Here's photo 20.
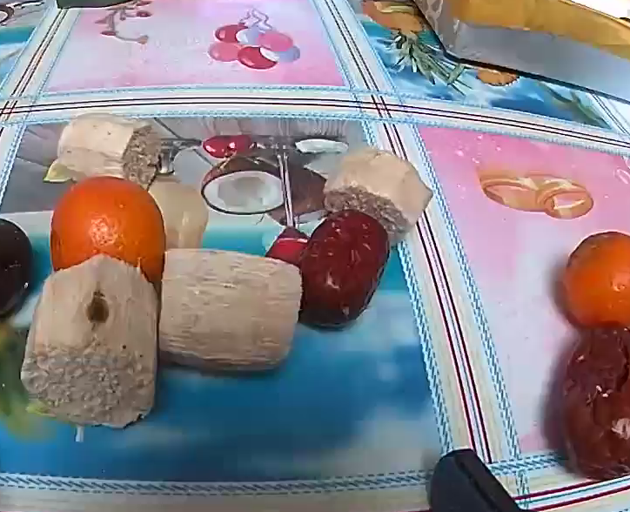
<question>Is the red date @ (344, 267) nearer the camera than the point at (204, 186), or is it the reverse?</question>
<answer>the red date @ (344, 267)</answer>
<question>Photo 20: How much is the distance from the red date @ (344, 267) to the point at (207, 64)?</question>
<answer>~5.1 inches</answer>
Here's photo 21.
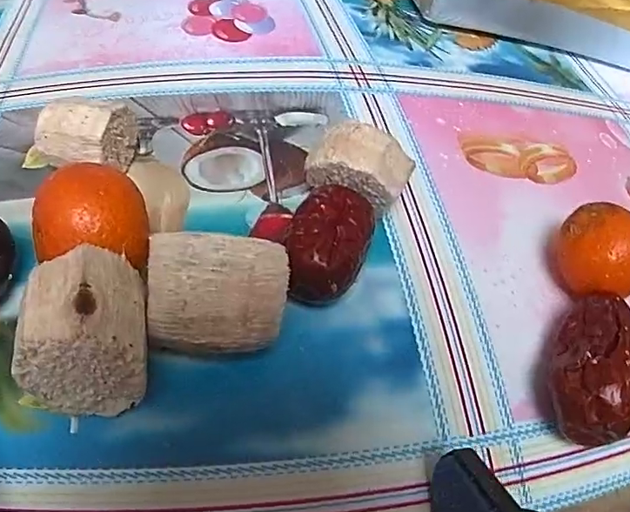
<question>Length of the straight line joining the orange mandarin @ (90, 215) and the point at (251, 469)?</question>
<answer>~2.6 inches</answer>
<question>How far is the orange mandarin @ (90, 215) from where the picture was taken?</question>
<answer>~4.3 inches</answer>
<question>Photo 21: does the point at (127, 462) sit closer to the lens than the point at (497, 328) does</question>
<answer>yep</answer>
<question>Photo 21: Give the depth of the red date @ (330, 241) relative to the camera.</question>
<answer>~5.1 inches</answer>
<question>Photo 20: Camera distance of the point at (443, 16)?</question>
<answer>~9.8 inches</answer>
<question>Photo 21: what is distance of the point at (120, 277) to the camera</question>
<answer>~4.1 inches</answer>
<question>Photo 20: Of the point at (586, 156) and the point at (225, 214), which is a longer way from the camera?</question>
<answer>the point at (586, 156)</answer>
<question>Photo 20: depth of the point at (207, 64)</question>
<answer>~8.5 inches</answer>
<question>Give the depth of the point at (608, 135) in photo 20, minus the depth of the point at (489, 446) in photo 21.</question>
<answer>4.5 inches</answer>
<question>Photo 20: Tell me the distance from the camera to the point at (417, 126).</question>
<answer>~8.1 inches</answer>
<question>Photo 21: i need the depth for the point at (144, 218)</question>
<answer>~4.6 inches</answer>
